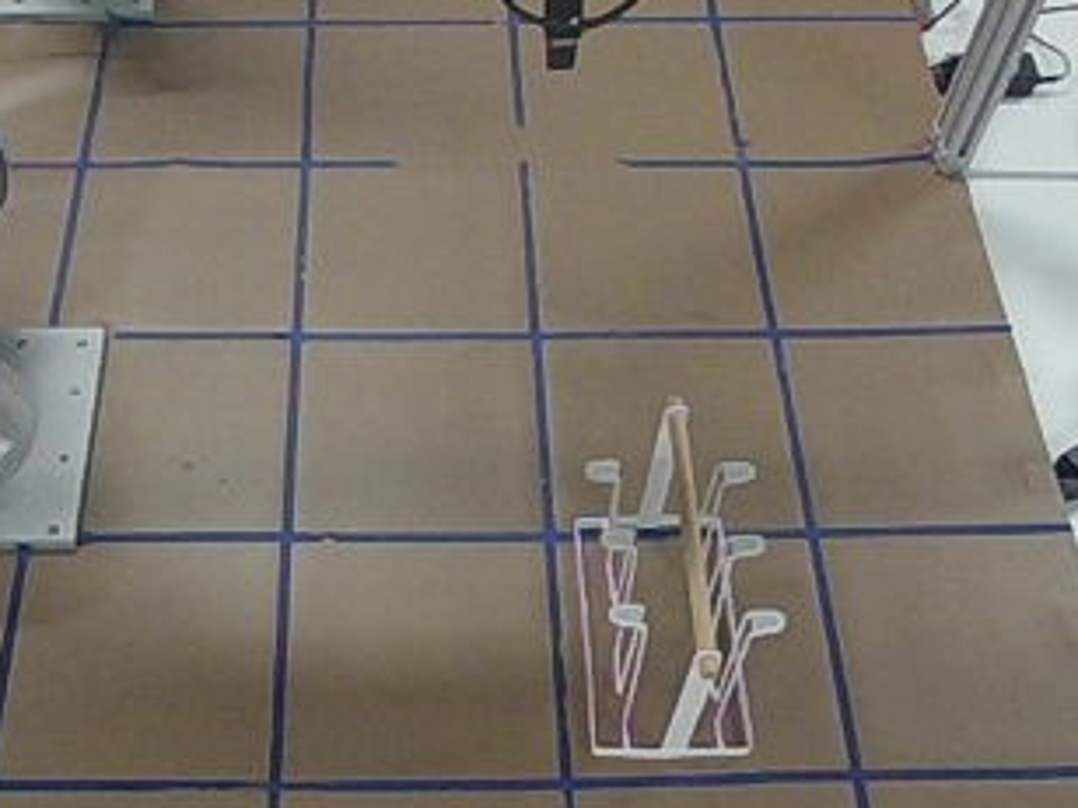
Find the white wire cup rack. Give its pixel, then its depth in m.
(673, 655), 1.118 m
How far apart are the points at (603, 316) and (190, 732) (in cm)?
59.8
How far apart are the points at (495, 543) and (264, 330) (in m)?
0.341
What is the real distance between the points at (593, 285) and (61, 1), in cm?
75.5
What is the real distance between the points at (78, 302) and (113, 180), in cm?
17.4
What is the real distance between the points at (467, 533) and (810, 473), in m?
0.330
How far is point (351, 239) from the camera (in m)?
1.359
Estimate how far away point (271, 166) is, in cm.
141.6
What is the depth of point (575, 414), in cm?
124.7
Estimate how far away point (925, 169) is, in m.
1.397
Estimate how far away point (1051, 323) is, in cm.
139.6
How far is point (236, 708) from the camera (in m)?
1.096
